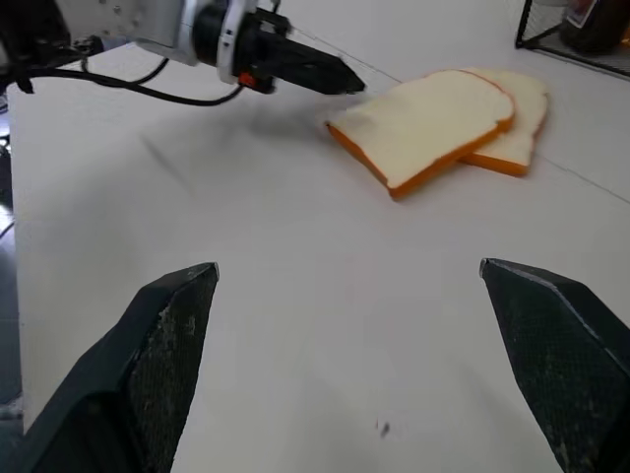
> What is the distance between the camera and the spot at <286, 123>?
Approximately 380 millimeters
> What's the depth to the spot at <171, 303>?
Approximately 72 millimeters
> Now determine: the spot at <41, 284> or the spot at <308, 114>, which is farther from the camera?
The spot at <308, 114>
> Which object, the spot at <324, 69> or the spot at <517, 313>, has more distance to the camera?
The spot at <324, 69>
